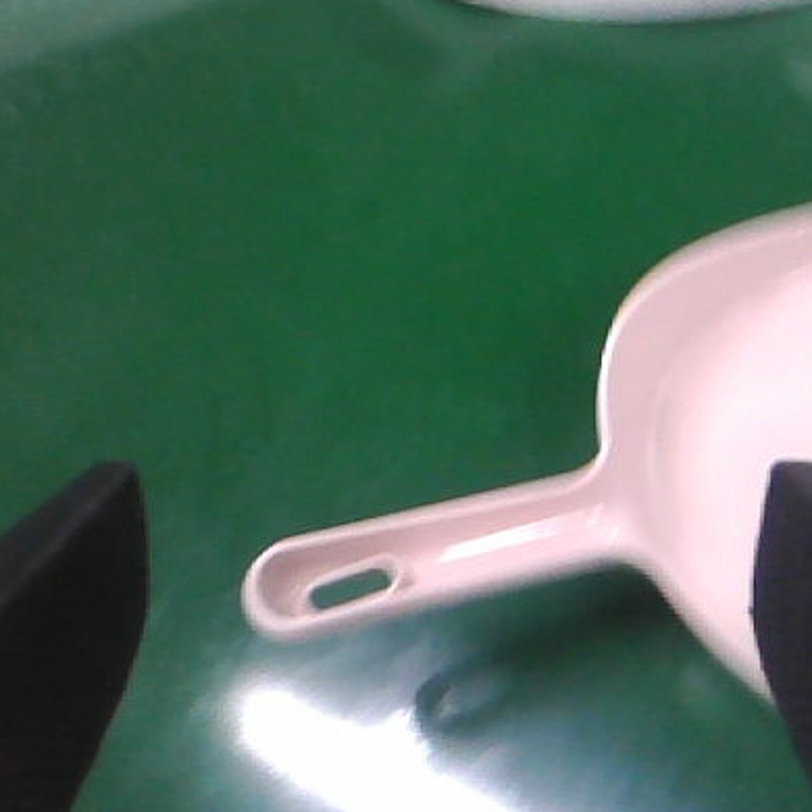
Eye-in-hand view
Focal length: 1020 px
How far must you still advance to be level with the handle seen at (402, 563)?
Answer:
7 inches from the fingertips.
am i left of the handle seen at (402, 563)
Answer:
no
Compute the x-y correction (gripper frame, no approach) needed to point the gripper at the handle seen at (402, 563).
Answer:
Move 1 inch to the left and 5 inches down.
